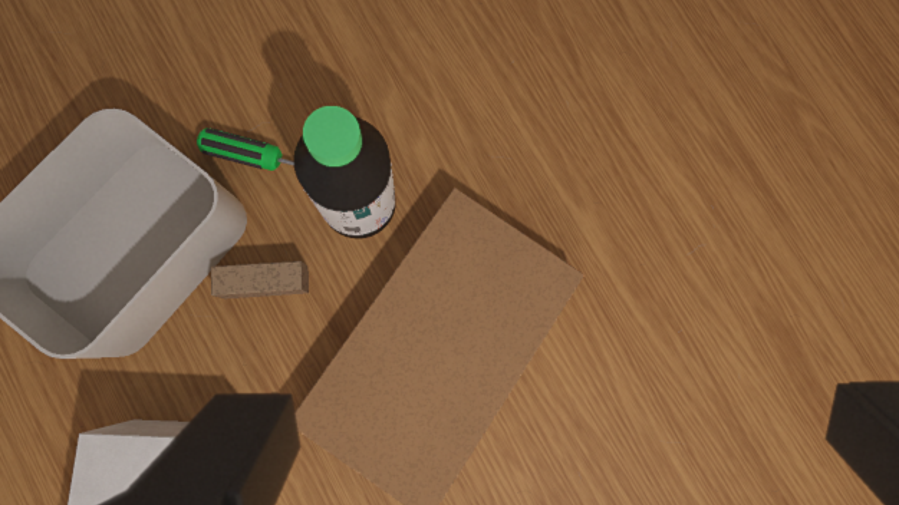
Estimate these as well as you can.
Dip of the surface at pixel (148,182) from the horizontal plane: 0°
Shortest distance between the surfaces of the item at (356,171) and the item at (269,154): 7 mm
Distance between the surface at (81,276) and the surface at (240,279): 127 mm
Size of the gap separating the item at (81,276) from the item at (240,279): 9 mm
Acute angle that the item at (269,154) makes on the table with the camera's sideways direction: 14°
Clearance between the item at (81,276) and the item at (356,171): 58 mm
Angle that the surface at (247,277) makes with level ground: 0°
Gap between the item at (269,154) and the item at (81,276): 11 mm
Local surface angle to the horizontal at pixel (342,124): 0°
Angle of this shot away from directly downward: 10°
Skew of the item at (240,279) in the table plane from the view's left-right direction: 4°
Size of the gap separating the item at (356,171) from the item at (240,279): 34 mm
